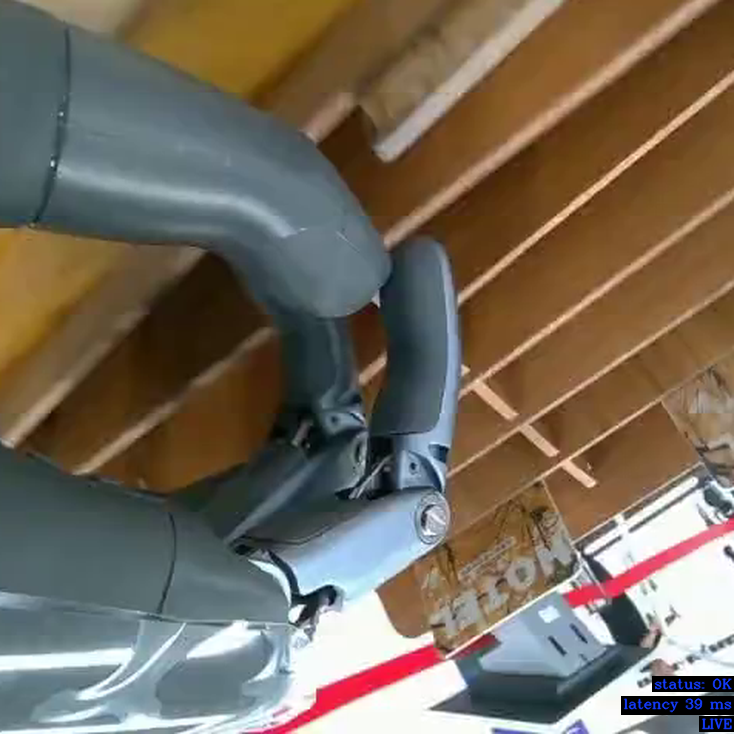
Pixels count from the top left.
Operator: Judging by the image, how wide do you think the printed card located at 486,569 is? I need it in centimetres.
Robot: 3.3
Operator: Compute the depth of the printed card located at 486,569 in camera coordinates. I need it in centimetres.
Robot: 21.7
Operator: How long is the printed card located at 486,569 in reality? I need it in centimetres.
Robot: 5.6
